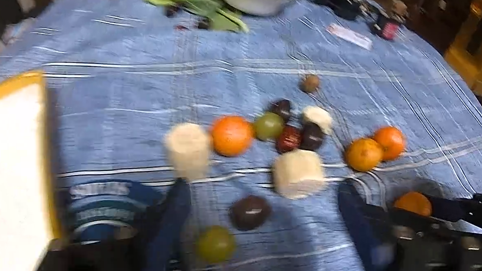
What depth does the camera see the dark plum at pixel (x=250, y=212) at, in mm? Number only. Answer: 156
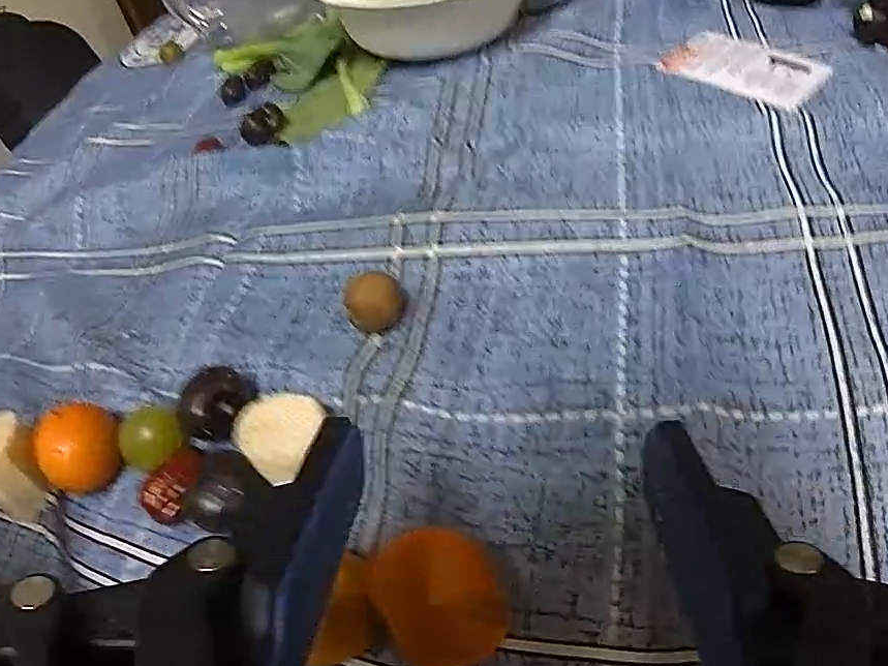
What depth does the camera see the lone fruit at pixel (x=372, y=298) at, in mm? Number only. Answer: 214
